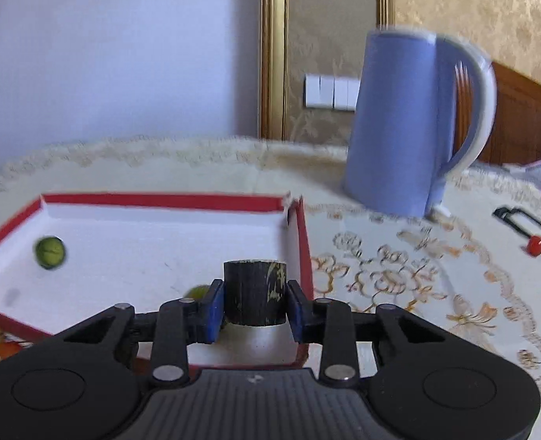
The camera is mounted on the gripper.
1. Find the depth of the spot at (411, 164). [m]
0.313 m.
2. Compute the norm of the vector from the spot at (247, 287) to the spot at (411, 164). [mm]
Just about 277 mm.
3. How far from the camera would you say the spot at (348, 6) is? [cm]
Its depth is about 67.9 cm.
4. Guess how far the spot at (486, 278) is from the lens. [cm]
Approximately 23.4 cm.
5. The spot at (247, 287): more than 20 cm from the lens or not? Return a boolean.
False
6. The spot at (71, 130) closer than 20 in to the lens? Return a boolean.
False
